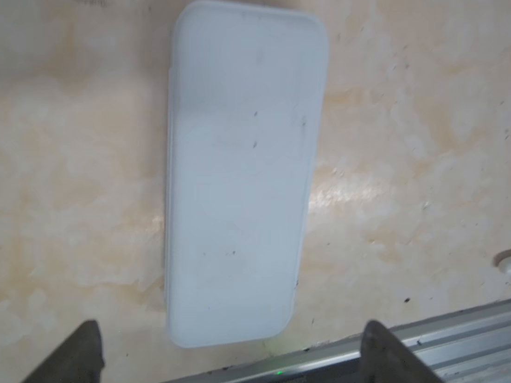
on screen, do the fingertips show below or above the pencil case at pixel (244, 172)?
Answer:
below
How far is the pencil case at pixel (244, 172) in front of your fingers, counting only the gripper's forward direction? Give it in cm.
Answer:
9.8
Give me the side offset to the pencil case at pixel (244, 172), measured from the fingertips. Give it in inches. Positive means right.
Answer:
+0.6
